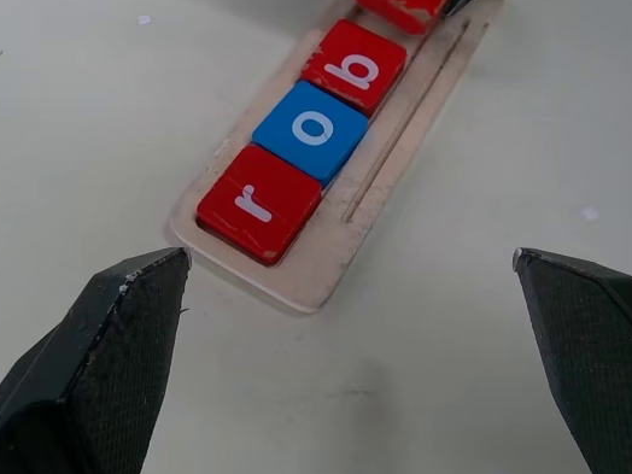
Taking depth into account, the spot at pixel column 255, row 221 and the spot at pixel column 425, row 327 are 6 cm apart.
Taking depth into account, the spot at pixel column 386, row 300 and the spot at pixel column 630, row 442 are 9 cm apart.
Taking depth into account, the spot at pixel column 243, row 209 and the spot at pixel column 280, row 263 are 2 cm apart.
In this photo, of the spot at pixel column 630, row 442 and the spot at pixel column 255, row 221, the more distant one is the spot at pixel column 255, row 221.
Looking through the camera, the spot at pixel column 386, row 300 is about 15 cm away.
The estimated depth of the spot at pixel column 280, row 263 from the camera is 15 cm.
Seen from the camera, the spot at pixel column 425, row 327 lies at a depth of 15 cm.
